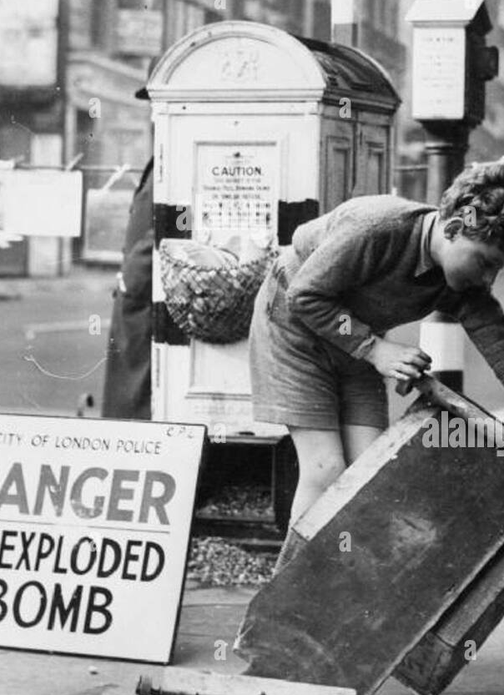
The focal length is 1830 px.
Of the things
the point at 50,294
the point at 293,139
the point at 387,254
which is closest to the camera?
the point at 387,254

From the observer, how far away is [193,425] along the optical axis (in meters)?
5.28

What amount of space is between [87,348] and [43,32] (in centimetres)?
440

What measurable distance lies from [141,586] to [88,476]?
0.37m

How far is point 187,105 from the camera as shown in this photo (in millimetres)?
6078

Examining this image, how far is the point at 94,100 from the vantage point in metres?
11.1

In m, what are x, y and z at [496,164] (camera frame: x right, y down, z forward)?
(0.60, -0.45, 4.46)

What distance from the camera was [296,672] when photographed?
15.1 ft

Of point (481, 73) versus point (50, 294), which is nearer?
point (481, 73)

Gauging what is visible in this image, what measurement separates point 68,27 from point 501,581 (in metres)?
9.38

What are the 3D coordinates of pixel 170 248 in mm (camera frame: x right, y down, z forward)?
(-270, -330, 6066)

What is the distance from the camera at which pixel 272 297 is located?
192 inches

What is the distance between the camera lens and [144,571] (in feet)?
17.0

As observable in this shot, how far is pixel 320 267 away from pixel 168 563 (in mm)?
1075

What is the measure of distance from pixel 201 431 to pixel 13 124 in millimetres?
5966

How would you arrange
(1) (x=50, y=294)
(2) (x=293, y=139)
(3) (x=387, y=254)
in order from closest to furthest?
1. (3) (x=387, y=254)
2. (2) (x=293, y=139)
3. (1) (x=50, y=294)

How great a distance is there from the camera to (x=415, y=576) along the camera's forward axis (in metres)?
4.60

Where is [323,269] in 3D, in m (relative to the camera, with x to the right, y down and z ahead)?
(0.18, -0.20, 4.58)

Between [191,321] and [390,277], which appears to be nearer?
[390,277]

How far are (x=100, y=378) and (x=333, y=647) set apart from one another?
17.2 feet

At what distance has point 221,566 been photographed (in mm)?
6345

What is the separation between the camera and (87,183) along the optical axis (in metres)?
7.92
